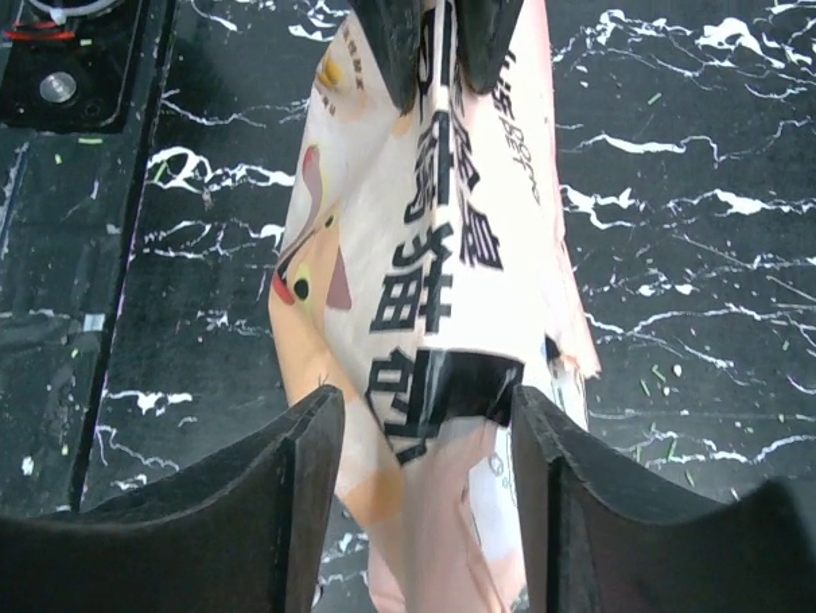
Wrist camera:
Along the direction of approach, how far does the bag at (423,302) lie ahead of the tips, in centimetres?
About 1.3cm.
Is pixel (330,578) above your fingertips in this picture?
No.
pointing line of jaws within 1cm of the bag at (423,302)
No
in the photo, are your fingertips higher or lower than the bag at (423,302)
Lower.
